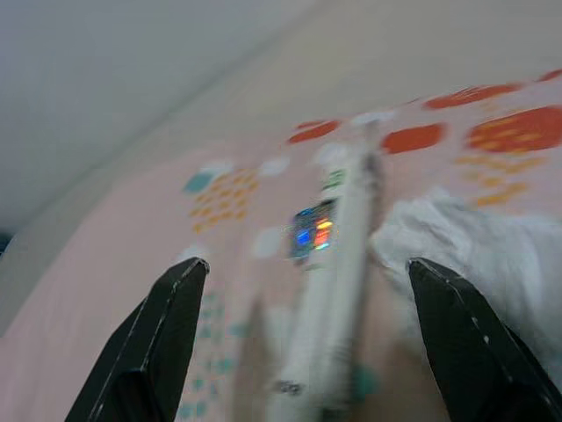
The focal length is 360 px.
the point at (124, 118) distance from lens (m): 0.823
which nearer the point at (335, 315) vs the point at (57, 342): point at (335, 315)
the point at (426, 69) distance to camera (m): 0.425
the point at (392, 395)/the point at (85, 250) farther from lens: point at (85, 250)
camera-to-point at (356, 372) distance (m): 0.124
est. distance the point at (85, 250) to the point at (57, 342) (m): 0.086
